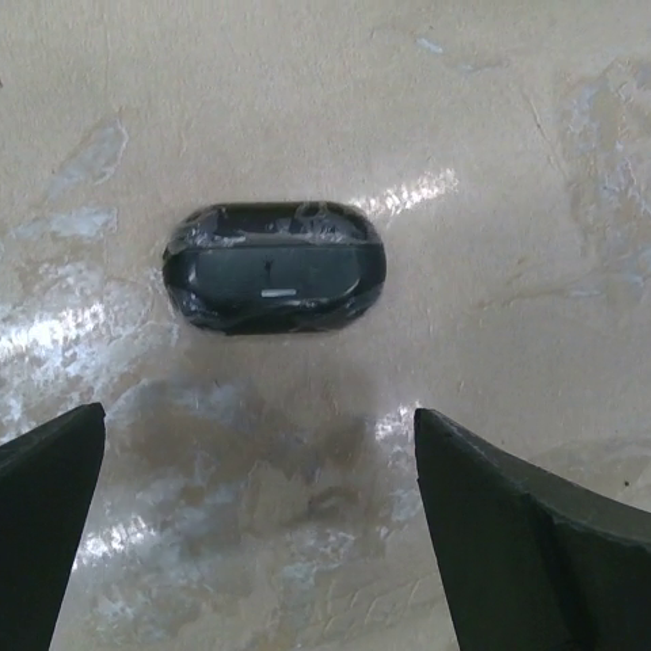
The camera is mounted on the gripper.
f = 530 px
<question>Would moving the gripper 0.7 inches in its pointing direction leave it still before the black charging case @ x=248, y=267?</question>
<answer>yep</answer>
